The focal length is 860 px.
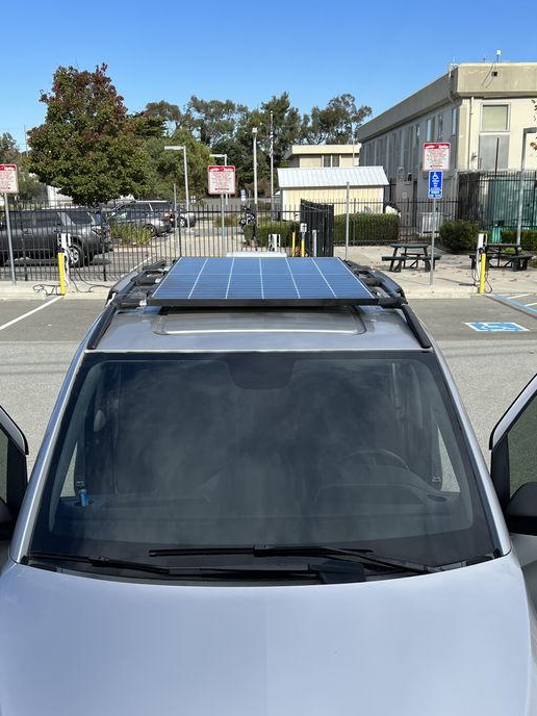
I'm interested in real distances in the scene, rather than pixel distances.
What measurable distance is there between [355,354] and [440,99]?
36020mm

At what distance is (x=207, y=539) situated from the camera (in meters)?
2.63

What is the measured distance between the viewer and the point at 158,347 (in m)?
3.12

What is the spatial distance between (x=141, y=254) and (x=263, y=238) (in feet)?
22.7

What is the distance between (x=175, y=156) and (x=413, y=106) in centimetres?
3995

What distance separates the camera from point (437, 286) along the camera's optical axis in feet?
66.1

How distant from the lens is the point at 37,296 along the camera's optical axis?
64.0 feet

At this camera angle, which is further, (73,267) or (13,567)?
(73,267)

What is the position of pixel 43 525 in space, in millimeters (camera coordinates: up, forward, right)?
(-526, 2687, -709)

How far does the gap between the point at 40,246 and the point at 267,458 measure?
23.9 m

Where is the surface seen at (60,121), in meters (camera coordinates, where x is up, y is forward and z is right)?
(9.45, 34.86, -8.30)

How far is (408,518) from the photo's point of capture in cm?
273

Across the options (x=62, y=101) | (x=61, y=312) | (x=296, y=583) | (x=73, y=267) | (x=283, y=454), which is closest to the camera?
(x=296, y=583)

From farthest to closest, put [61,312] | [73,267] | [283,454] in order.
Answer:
[73,267], [61,312], [283,454]

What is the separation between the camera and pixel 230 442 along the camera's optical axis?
9.55 ft

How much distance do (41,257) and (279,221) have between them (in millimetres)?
10959

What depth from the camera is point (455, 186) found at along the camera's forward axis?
1360 inches

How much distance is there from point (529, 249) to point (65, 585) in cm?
2630

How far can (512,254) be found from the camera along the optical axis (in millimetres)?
24316

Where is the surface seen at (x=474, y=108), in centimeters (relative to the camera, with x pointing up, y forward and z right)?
(991, 3440, 819)

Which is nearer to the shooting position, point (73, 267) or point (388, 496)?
point (388, 496)

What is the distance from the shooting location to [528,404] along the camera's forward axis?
11.3 ft
